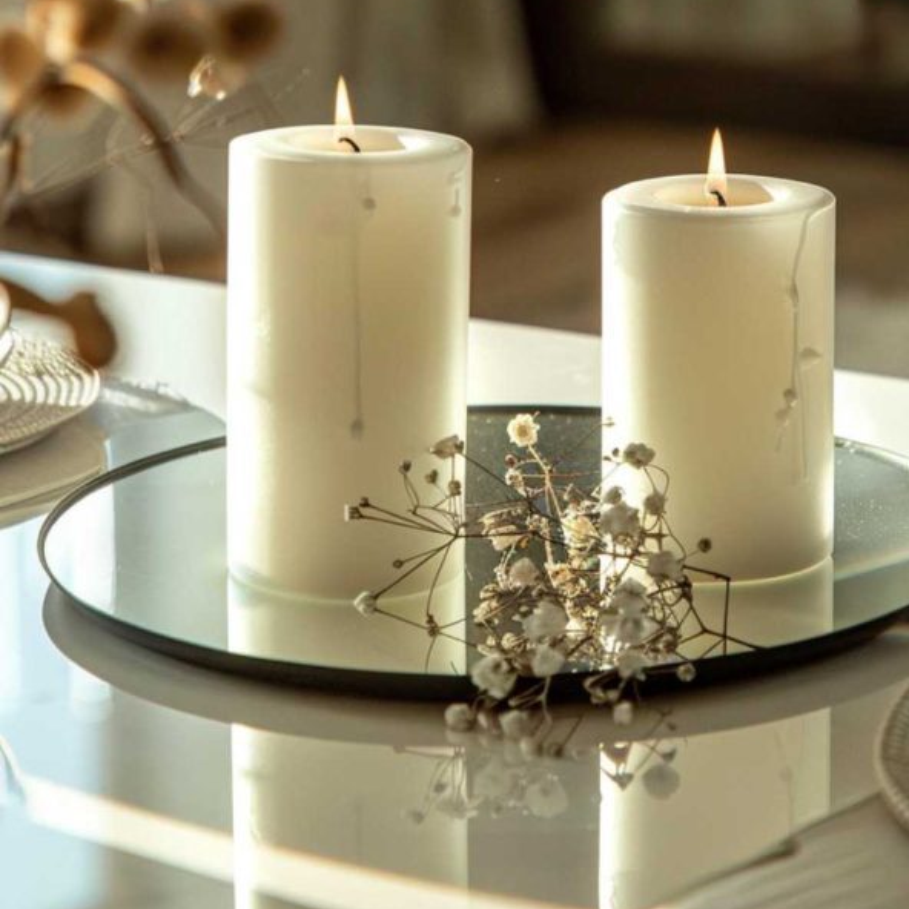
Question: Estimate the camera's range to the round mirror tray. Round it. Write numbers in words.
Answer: forty-one inches

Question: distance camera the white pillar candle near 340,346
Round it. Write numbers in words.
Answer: forty-one inches

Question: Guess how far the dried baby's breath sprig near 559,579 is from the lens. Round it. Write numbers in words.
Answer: forty-one inches

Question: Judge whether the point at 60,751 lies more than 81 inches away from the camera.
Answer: no

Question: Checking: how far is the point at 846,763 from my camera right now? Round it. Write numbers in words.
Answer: thirty-nine inches

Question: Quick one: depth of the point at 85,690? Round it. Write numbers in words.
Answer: forty-one inches

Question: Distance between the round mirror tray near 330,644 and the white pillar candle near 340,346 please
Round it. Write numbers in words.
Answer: four inches

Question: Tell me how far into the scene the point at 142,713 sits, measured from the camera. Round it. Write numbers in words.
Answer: forty inches

